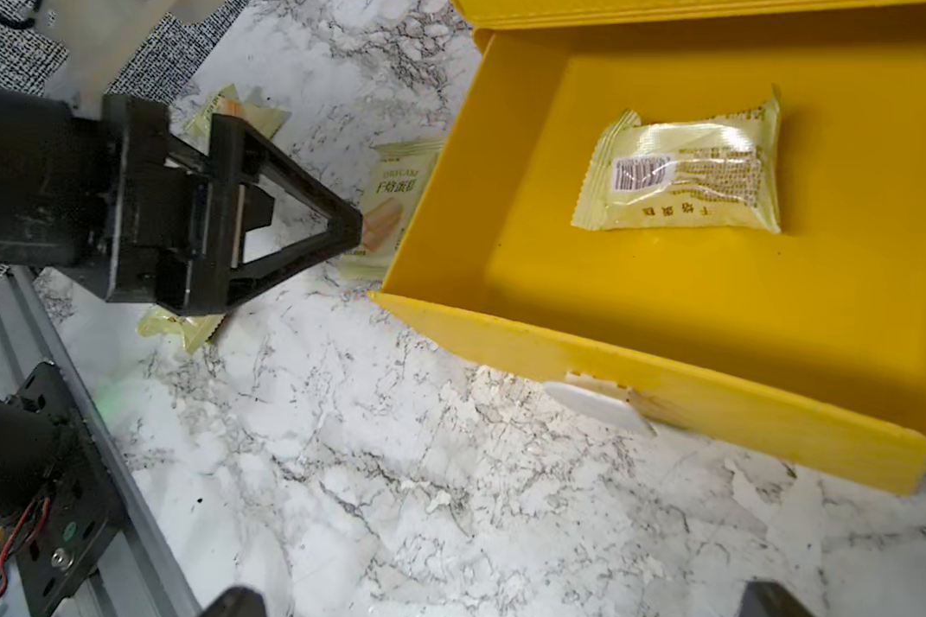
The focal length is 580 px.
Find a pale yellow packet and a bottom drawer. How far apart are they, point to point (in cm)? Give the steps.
Pale yellow packet: at (674, 174), depth: about 23.7 cm
Bottom drawer: at (778, 343), depth: about 21.7 cm
Offset across the image: about 7.1 cm
Depth offset = 23.7 - 21.7 = 2.0 cm
Total distance = sqrt(offset across the image^2 + depth offset^2) = sqrt(7.1^2 + 2.0^2) = 7.4 cm
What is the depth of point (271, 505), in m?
0.300
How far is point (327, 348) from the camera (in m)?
0.333
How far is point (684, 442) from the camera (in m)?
0.219
